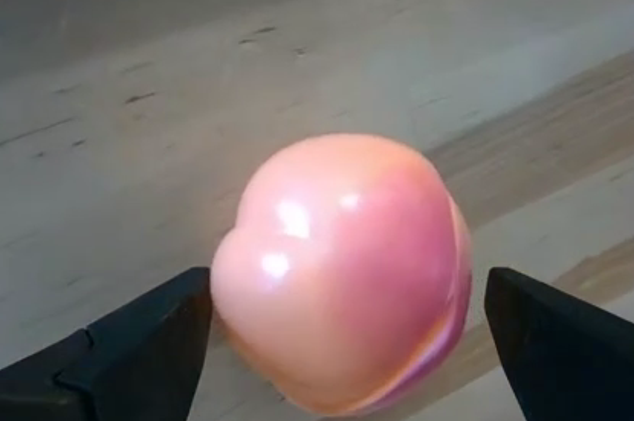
how far is the pink-orange peach off the gripper centerline, left or right? In inches, please.
left 0.2 in
in my own camera frame should I move up or down so I'm pointing straight at the pink-orange peach
Options: down | up
up
